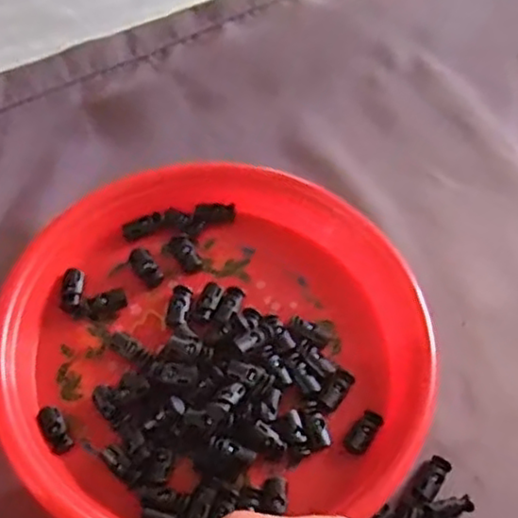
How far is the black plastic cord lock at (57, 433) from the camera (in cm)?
38.7
